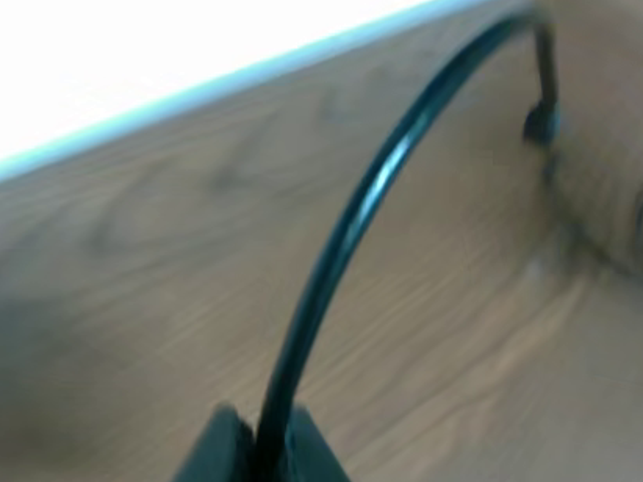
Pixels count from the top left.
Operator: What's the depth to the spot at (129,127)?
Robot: 41.9 cm.
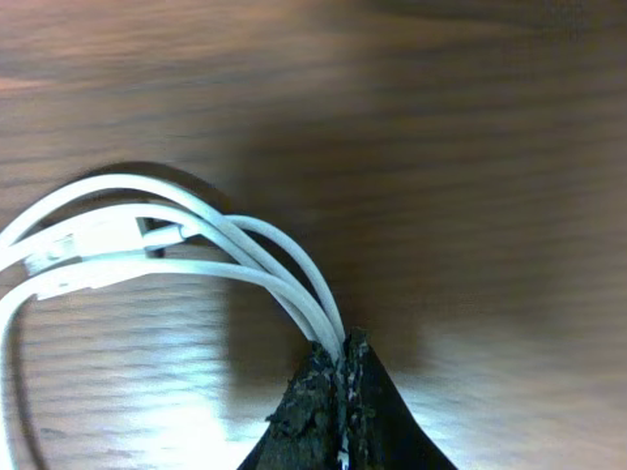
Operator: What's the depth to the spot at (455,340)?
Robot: 9.9 cm.
